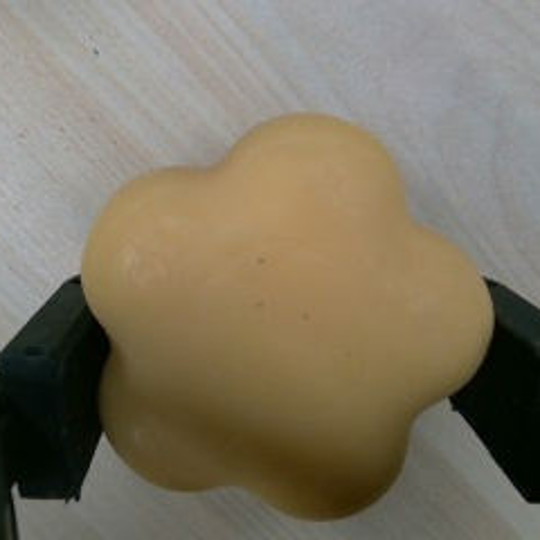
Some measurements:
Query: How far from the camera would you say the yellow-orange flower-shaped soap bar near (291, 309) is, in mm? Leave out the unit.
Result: 68
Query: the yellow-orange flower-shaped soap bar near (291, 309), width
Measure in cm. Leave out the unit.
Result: 6.2
